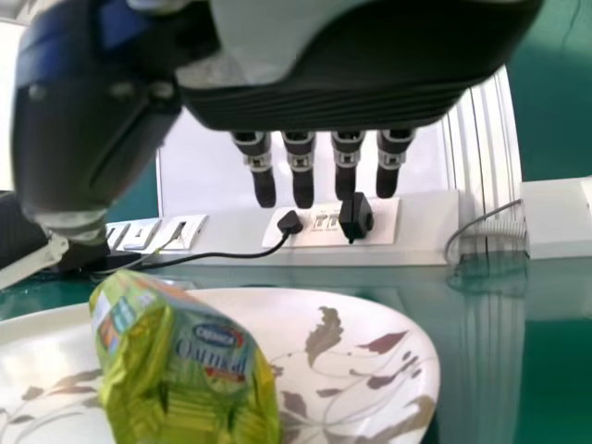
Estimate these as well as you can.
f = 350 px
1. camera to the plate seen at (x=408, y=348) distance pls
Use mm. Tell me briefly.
The camera sees the plate seen at (x=408, y=348) at a depth of 148 mm.
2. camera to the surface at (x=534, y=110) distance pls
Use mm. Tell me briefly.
The camera sees the surface at (x=534, y=110) at a depth of 439 mm.
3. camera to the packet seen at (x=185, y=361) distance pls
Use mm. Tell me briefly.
The camera sees the packet seen at (x=185, y=361) at a depth of 91 mm.
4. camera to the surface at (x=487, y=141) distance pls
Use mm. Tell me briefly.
The camera sees the surface at (x=487, y=141) at a depth of 480 mm.
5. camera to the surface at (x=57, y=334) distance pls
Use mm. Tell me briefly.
The camera sees the surface at (x=57, y=334) at a depth of 213 mm.
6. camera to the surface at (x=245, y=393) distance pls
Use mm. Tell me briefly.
The camera sees the surface at (x=245, y=393) at a depth of 98 mm.
